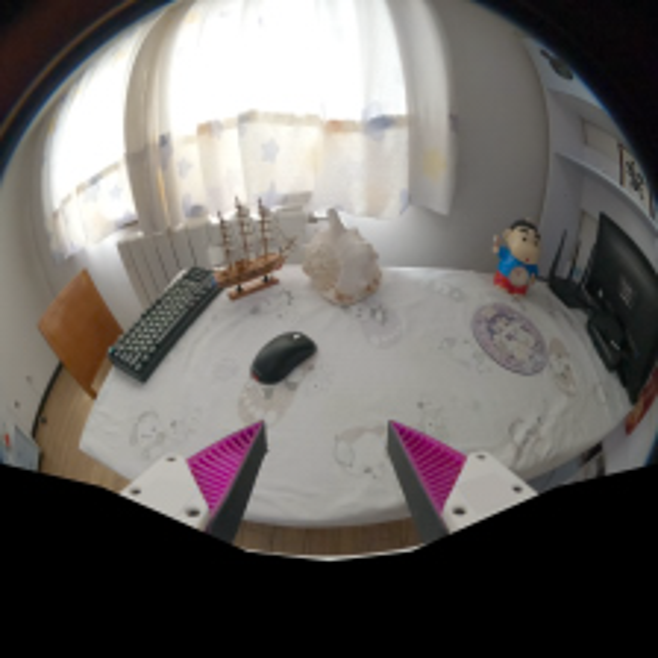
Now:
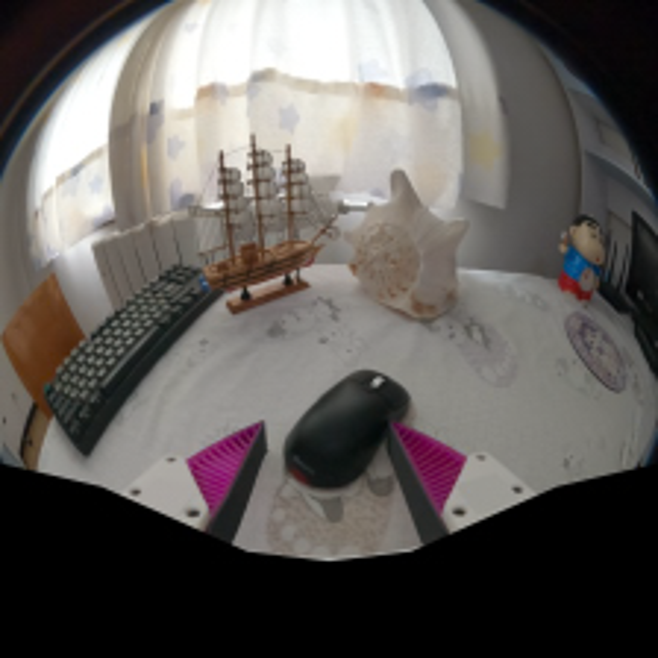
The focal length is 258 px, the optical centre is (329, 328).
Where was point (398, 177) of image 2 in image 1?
[331, 213]
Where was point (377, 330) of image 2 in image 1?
[312, 311]
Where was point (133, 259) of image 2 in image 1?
[154, 255]
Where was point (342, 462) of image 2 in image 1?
[273, 371]
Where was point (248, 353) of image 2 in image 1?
[239, 323]
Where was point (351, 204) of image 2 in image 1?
[318, 215]
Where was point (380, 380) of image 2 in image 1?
[298, 335]
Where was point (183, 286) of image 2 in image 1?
[200, 283]
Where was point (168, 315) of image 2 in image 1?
[193, 302]
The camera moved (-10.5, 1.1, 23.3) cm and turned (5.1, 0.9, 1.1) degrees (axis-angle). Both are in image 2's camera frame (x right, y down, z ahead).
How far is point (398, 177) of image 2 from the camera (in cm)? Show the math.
Same point in image 1: (331, 213)
Lens distortion: too large to triangulate
Depth ≈ 30.8 cm
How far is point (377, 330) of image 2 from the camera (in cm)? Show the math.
Same point in image 1: (312, 311)
Lens distortion: small
Corrected for the turn = (312, 311) rotated by (-5.1, -0.9, -1.1) degrees = (308, 334)
Parallax in x = 308 − 377 = -69 px
Pixels from centre = 308 − 329 = -21 px
Depth = (focal length × move right − pixels from centre × move ahead) ÷ parallax = (258 × (-10.5) − (-21) × 23.3) ÷ (-69) = (-2709 − (-489.3)) ÷ (-69) = -2219.7 ÷ (-69) = 32.2 cm
